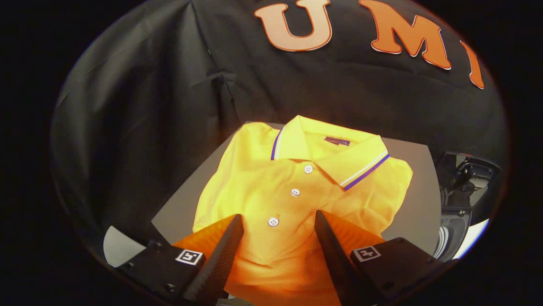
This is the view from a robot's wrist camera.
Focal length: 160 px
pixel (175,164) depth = 0.636 m
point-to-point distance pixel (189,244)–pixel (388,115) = 0.811 m
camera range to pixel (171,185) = 0.624 m
